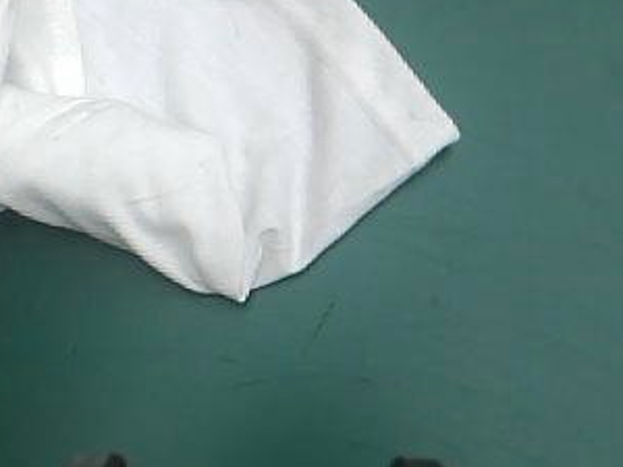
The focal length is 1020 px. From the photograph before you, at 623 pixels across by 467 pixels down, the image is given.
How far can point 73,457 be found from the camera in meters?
0.343

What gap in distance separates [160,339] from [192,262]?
0.095ft

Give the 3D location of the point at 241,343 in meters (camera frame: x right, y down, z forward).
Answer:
(-0.024, 0.038, 0.351)

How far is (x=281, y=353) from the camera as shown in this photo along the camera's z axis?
350 mm

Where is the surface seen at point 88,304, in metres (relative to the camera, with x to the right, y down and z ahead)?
(-0.078, 0.025, 0.353)

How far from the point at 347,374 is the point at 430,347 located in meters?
0.030

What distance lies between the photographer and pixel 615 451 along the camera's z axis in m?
0.346

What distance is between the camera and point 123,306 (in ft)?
1.157

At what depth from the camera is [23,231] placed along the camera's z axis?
0.357 metres

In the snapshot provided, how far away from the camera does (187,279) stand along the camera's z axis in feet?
1.148

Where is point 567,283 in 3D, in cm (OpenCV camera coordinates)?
(8.7, 1.7, 35.5)

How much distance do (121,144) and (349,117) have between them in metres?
0.080

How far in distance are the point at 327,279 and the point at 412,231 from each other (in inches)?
1.33

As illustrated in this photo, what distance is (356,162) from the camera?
358 mm

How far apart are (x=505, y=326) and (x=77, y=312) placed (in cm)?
14.7

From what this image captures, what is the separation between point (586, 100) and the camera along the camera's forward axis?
36.7cm

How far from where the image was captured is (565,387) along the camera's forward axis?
34.9 centimetres

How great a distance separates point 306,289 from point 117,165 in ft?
0.254
